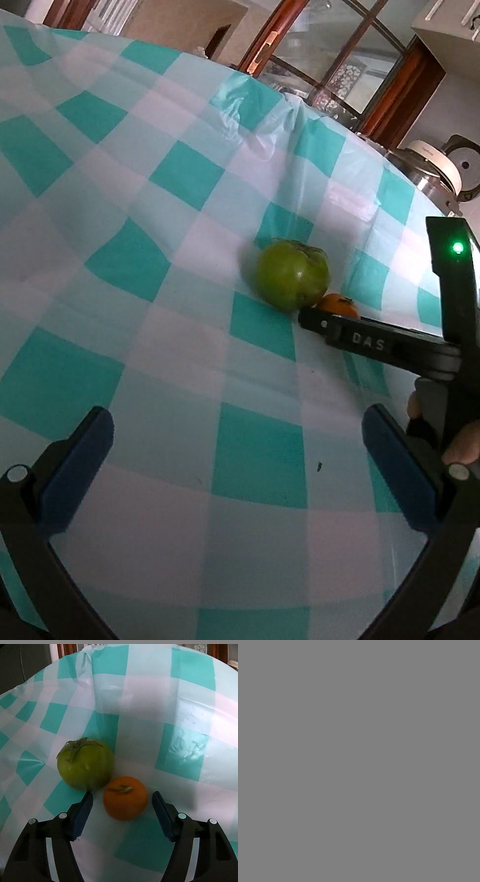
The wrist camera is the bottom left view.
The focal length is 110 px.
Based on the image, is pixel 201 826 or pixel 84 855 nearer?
pixel 201 826

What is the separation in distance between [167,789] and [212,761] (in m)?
0.062

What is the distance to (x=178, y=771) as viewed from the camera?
114 millimetres

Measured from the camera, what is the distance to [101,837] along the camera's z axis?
9.6 cm

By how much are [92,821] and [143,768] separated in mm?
84

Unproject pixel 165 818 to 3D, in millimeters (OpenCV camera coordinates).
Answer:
(37, 45, 77)

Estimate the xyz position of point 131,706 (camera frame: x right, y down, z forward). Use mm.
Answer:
(14, -66, 120)

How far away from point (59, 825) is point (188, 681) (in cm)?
17.5

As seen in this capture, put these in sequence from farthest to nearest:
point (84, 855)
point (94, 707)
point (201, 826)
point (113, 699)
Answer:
point (94, 707) → point (113, 699) → point (84, 855) → point (201, 826)

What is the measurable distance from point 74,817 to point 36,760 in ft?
0.502

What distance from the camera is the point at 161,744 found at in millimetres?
118

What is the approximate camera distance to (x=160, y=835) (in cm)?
9.2

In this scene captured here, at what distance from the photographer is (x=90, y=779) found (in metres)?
0.102

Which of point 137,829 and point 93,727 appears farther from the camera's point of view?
point 93,727

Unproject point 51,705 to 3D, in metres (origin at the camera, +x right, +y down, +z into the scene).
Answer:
(-0.134, -0.112, 0.170)

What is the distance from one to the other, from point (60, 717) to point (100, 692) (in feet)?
0.285

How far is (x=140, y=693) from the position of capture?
109 mm

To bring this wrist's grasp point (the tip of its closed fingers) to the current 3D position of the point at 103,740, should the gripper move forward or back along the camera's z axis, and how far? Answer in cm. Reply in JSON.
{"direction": "forward", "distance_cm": 2.2}

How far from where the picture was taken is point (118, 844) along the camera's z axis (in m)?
0.091

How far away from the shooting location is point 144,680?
0.101m

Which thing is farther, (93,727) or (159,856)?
(93,727)

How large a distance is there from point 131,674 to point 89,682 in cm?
6.9

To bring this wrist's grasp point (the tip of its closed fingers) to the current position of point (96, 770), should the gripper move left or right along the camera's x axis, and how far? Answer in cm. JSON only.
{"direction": "left", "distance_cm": 2.5}

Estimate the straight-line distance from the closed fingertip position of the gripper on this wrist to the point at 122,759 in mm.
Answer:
45

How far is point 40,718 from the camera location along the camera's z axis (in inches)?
7.01

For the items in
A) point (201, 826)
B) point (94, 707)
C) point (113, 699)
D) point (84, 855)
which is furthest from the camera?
point (94, 707)

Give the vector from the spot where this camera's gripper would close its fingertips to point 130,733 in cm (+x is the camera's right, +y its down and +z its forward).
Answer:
(0.9, -7.5, 0.2)
